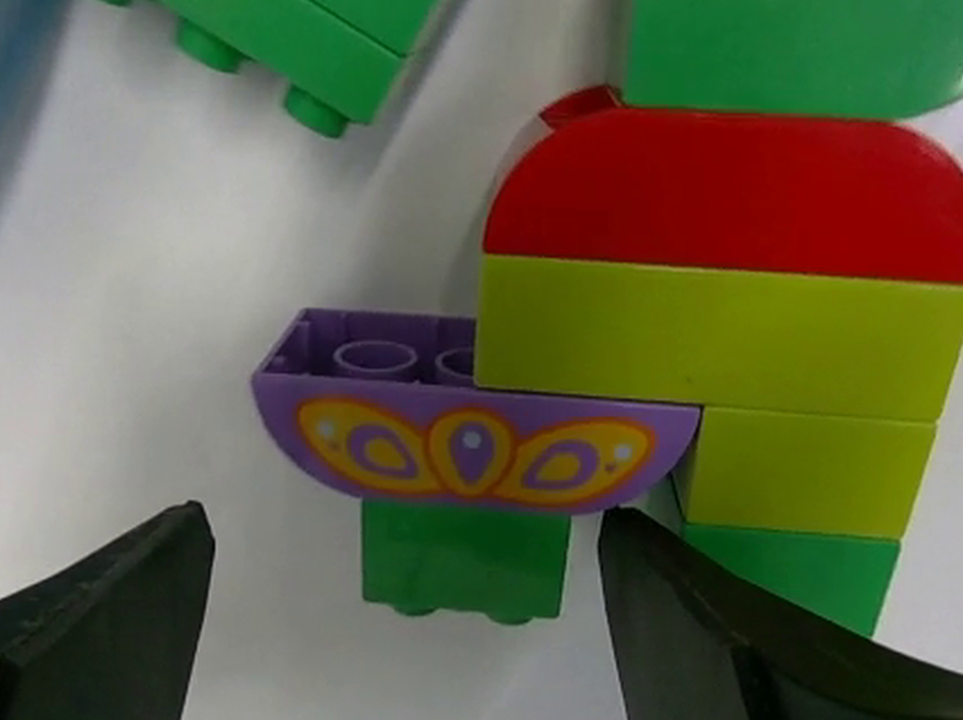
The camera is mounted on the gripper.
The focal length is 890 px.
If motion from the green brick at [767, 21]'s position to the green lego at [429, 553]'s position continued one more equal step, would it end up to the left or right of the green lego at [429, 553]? left
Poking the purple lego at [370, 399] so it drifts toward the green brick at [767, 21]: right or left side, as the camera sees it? left
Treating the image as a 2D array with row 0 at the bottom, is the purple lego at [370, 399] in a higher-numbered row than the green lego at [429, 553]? yes
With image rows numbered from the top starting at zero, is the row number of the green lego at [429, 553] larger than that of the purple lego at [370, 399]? yes
